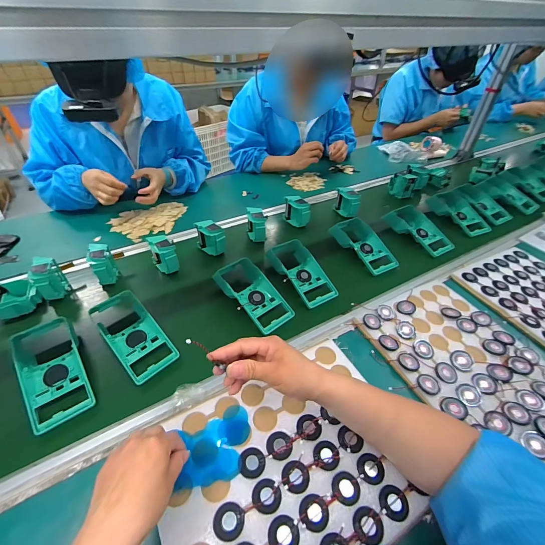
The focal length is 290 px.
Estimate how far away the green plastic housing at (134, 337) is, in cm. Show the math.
Edges: (108, 298), (160, 372)
Actual size ≈ 16.1 cm
Apparent size = √((160 - 108)² + (372 - 298)²) = 90 px
Depth = focal length × actual size / apparent size = 290 × 16.1 / 90 = 51.9 cm
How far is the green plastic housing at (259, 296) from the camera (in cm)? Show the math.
Edges: (228, 264), (279, 327)
Actual size ≈ 16.6 cm
Apparent size = √((279 - 228)² + (327 - 264)²) = 81 px
Depth = focal length × actual size / apparent size = 290 × 16.6 / 81 = 59.4 cm
